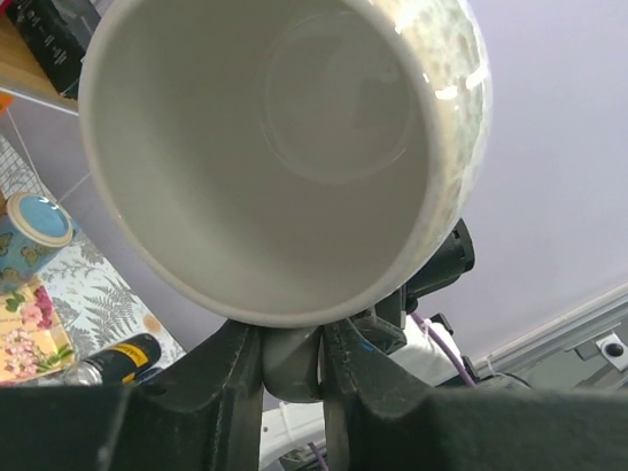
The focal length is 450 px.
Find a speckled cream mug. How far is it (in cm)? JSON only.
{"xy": [285, 123], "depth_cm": 13.4}
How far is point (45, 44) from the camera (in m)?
0.47
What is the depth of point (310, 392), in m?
0.12
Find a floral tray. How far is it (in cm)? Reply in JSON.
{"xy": [6, 338], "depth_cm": 54.5}
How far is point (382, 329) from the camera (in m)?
0.18
